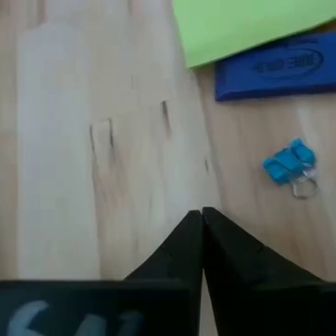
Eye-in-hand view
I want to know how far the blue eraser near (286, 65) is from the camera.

0.102 m

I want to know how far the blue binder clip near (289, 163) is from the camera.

0.097 m

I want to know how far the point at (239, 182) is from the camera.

0.105 m

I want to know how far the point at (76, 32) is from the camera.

0.148 m

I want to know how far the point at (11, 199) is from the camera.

0.140 m

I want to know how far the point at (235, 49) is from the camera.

0.106 m

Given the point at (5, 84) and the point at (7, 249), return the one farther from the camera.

the point at (5, 84)

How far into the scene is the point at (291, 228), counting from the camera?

0.096 m

